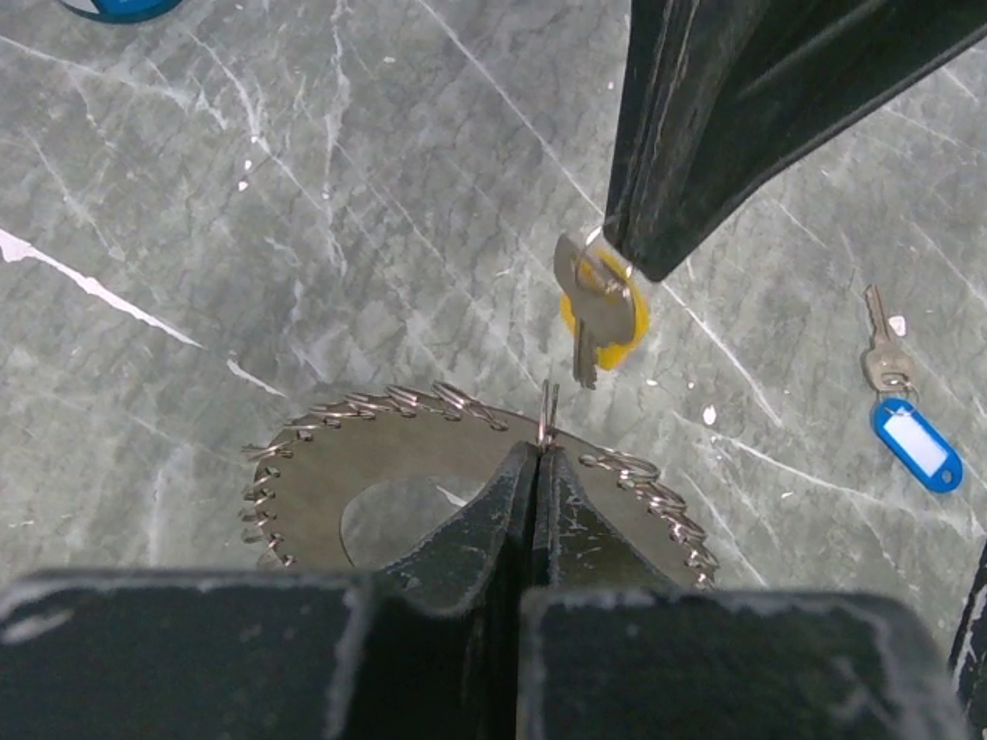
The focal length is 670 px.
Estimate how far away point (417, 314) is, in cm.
28.6
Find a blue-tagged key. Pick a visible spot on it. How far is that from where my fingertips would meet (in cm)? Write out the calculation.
Where the fingertips would meet: pixel (542, 456), depth ≈ 14.9 cm
Blue-tagged key: pixel (903, 428), depth ≈ 29.8 cm
Ahead = object depth − fingertip depth = 29.8 − 14.9 = 14.9 cm
Right of the fingertips ≈ 15.5 cm
Down from the fingertips ≈ 0.5 cm
Straight-line distance = √(ahead² + right² + down²) = √(14.9² + 15.5² + 0.5²) = 21.5 cm
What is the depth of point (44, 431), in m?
0.253
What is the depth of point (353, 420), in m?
0.165
